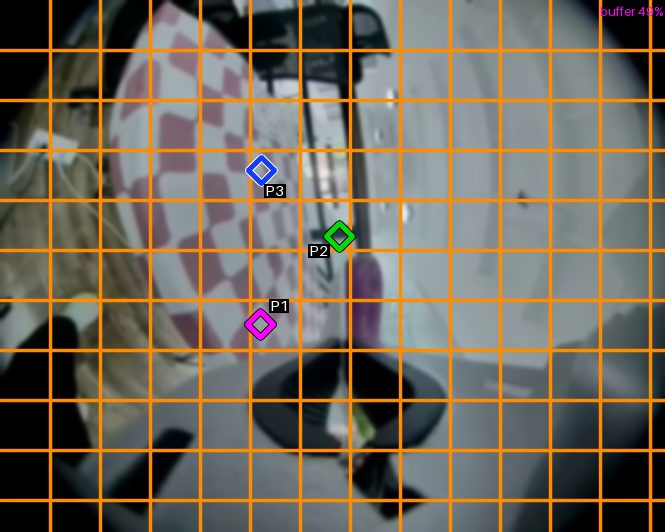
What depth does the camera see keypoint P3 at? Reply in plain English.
Roughly 0.361 meters.
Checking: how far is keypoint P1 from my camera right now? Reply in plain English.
Maybe 0.335 meters.
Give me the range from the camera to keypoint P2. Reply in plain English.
Depth: 0.857 meters.
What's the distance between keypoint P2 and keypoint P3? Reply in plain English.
Around 0.551 meters, point to point.
